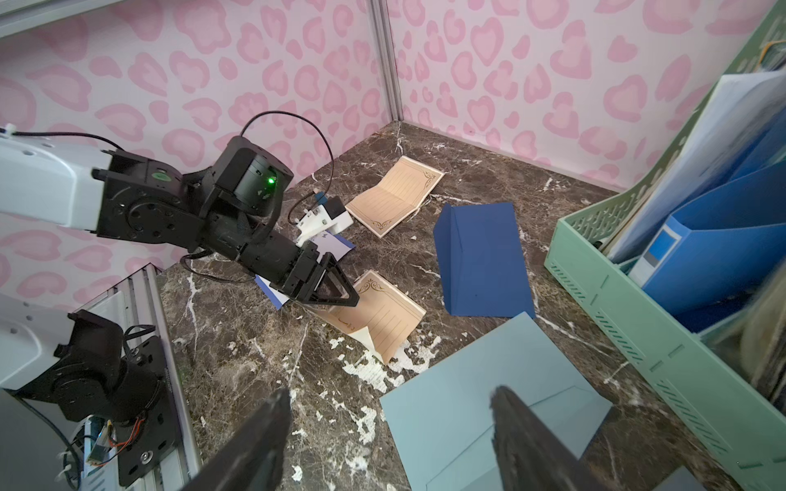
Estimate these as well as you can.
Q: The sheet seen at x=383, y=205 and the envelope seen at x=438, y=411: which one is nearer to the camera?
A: the envelope
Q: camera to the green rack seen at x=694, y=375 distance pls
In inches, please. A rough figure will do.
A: approximately 10in
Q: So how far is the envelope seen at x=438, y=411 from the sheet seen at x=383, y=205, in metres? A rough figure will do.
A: approximately 0.37m
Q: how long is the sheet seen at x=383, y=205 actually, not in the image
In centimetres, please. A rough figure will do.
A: approximately 18cm
